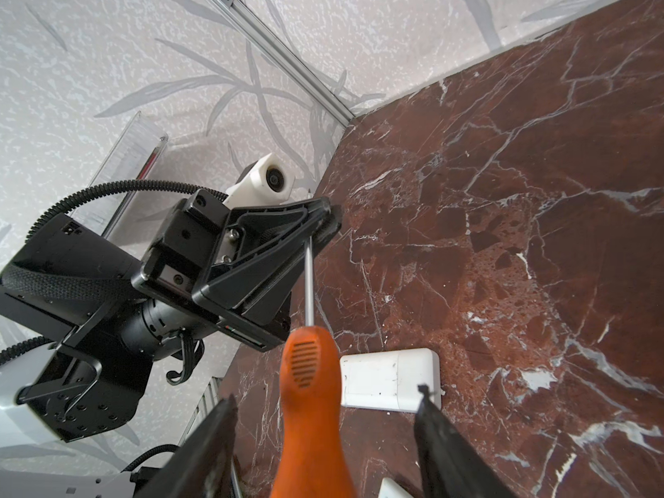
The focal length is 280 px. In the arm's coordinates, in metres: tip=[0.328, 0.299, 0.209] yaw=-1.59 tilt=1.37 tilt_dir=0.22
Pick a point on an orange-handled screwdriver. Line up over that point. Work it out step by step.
Orange-handled screwdriver: at (316, 389)
Where the gripper would land: (318, 411)
Offset right in the image ≈ 0.011 m
Offset up in the image ≈ 0.001 m
Image right, in the arm's axes = (cos(yaw), sin(yaw)) = (cos(-1.59), sin(-1.59)) = (-0.019, -1.000)
Image up, in the arm's axes = (-sin(yaw), cos(yaw)) = (1.000, -0.019)
Move = offset right × image right + offset up × image up = 0.011 × (-0.019, -1.000) + 0.001 × (1.000, -0.019) = (0.001, -0.011) m
New position = tip + move = (0.328, 0.299) + (0.001, -0.011) = (0.329, 0.288) m
Distance to move = √(0.001² + (-0.011)²) = 0.011 m
Already lined up (within 0.02 m)? 0.011 < 0.02, so yes
